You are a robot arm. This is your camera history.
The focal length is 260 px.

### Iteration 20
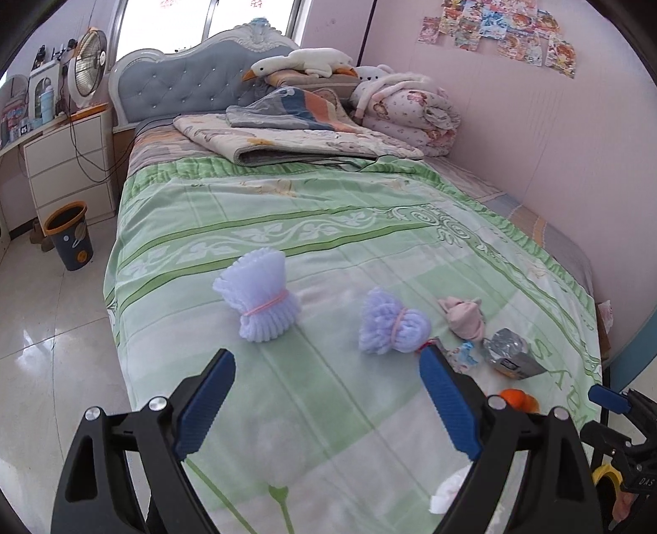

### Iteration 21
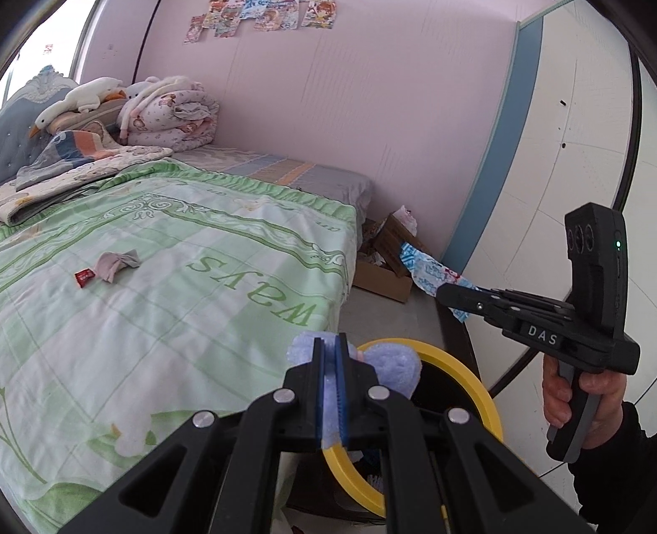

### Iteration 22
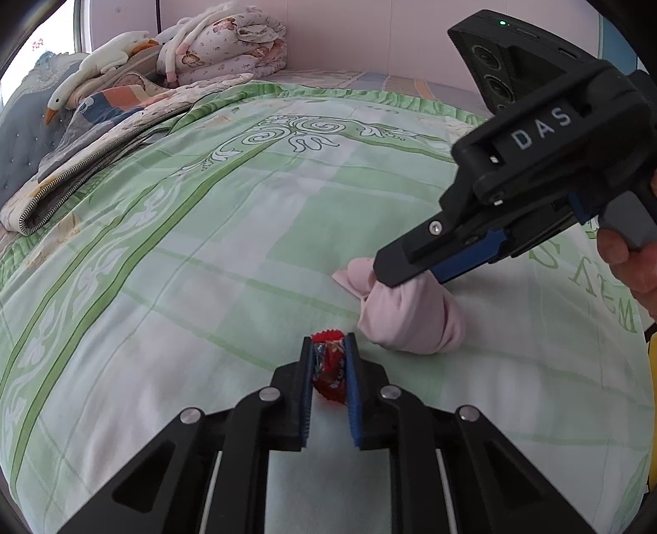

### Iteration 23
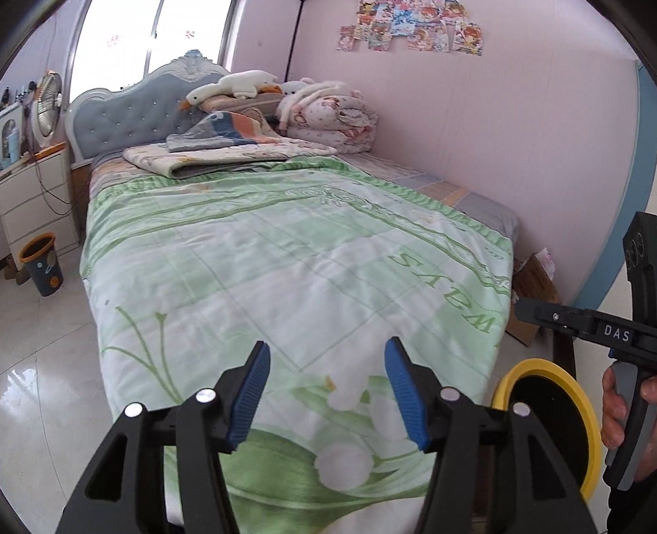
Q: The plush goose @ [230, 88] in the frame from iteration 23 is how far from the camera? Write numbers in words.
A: One hundred forty-two centimetres.
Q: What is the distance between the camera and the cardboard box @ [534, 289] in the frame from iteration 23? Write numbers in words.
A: One hundred eight centimetres.
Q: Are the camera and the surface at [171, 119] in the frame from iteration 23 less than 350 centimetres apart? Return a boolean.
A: True
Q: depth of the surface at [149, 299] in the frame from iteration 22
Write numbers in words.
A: Fourteen centimetres.
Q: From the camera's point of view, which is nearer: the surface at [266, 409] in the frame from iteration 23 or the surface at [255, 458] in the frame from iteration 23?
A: The surface at [255, 458] in the frame from iteration 23.
